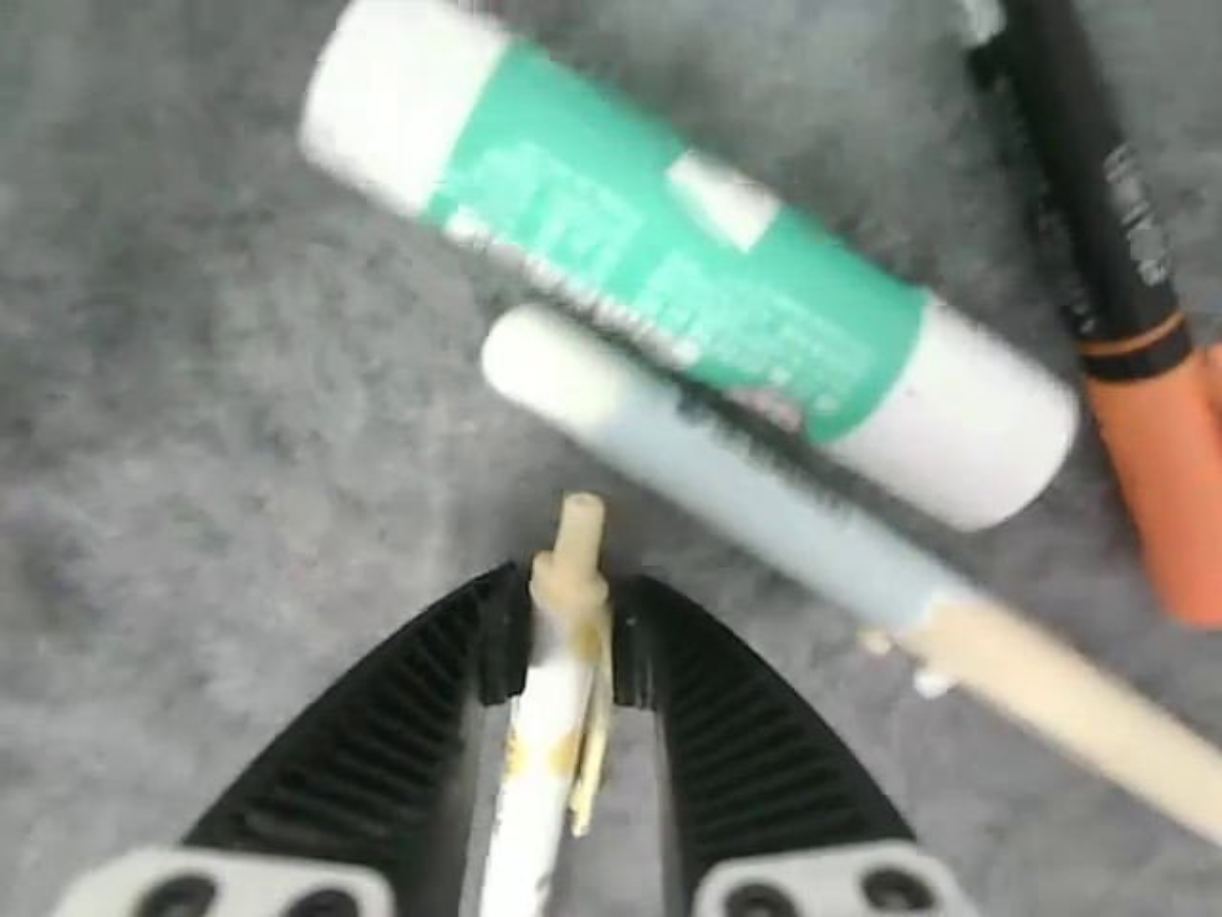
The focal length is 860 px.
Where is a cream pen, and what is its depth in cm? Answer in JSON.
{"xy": [545, 765], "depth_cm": 11.8}
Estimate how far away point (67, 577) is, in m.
0.122
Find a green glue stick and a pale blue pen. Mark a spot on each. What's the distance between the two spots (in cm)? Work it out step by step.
Green glue stick: pixel (669, 249), depth ≈ 8.5 cm
Pale blue pen: pixel (764, 501), depth ≈ 10.6 cm
Offset in the image plane ≈ 2.9 cm
Depth offset = 10.6 − 8.5 = 2.1 cm
Total distance = √(offset in the image plane² + depth offset²) = √(2.9² + 2.1²) = 3.6 cm
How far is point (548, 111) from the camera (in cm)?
8.2
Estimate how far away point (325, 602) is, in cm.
12.2
